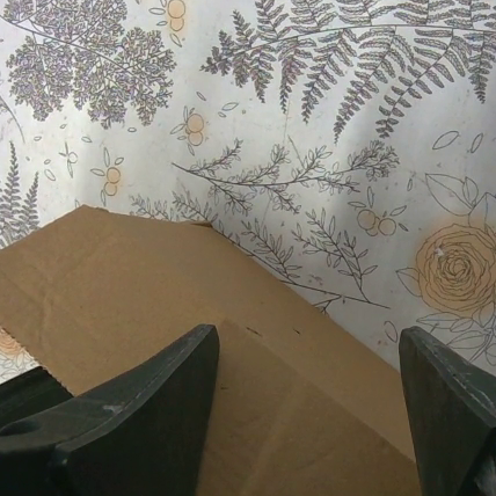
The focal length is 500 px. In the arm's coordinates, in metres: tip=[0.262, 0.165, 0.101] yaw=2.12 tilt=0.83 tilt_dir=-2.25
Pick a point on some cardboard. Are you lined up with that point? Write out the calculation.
Cardboard: pixel (112, 279)
Going straight down, the gripper lands at: (382, 291)
Error right in the image ≈ -0.065 m
Error up in the image ≈ 0.015 m
Image right, in the arm's axes = (cos(yaw), sin(yaw)) = (cos(2.12), sin(2.12)) = (-0.522, 0.853)
Image up, in the arm's axes = (-sin(yaw), cos(yaw)) = (-0.853, -0.522)
Move = error right × image right + error up × image up = -0.065 × (-0.522, 0.853) + 0.015 × (-0.853, -0.522) = (0.021, -0.063) m
Target = tip + move = (0.262, 0.165) + (0.021, -0.063) = (0.283, 0.102) m
Distance to move = √(0.021² + (-0.063)²) = 0.066 m
Lined up (within 0.02 m)? 0.066 ≥ 0.02, so no
